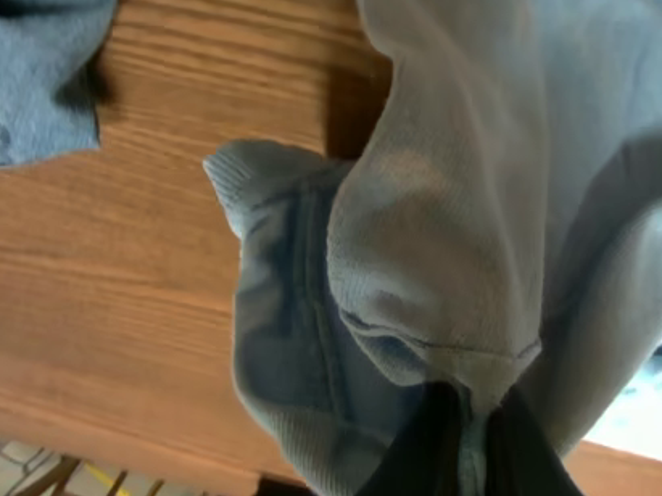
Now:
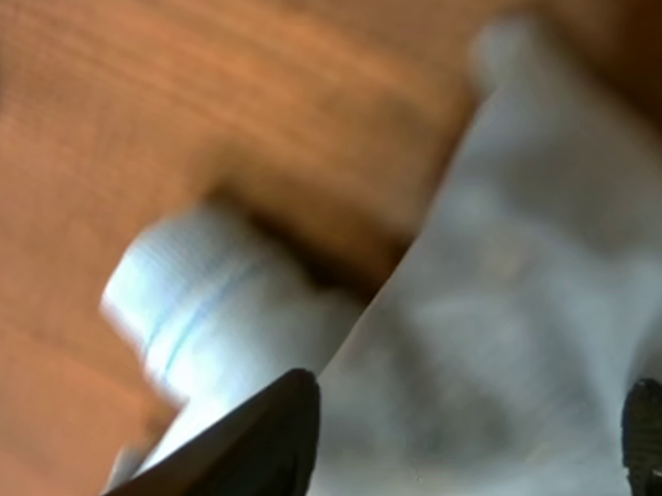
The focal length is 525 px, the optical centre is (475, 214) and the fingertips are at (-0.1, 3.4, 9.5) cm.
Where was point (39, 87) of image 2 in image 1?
[154, 98]
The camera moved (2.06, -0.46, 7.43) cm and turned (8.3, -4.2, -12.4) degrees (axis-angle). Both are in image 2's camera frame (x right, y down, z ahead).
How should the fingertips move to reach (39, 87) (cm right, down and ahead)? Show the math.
Same point in image 1: (154, 98)
Lens distortion: small
With the camera's turn undone = (154, 98) rotated by (-8.3, 4.2, 12.4) degrees = (235, 121)
Parallax in x = 235 − 39 = 196 px
Pixels from centre = 235 − 475 = -240 px
Depth = (focal length × move right − pixels from centre × move ahead) / parallax = (525 × 2.06 − (-240) × 7.43) / 196 = (1081.5 − (-1783.2)) / 196 = 2864.7 / 196 = 14.6 cm
Right of the camera ≈ -12.3 cm
Down from the camera ≈ -3.6 cm
Offset = (right, down, depth) − fingertips = (-12.3, -3.6, 14.6) − (-0.1, 3.4, 9.5) = (-12.2, -7.0, 5.1) cm
Between the fingers? no
